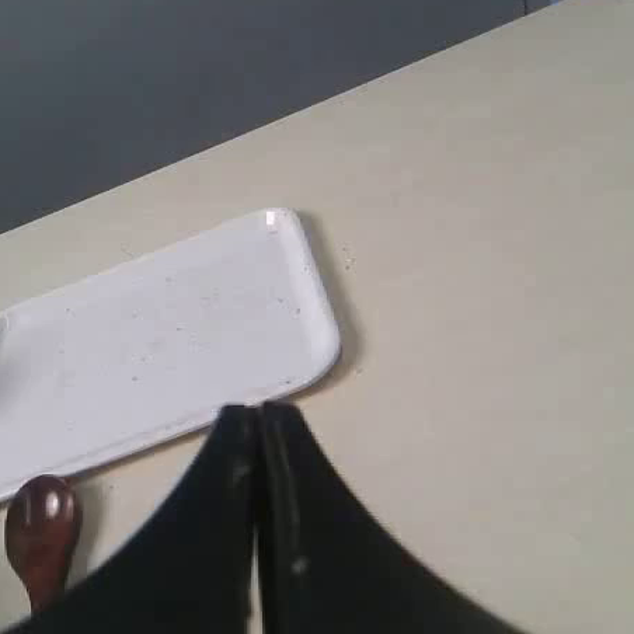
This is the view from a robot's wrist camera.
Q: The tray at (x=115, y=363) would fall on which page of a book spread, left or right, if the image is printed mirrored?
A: right
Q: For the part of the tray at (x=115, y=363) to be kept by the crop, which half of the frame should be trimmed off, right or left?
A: right
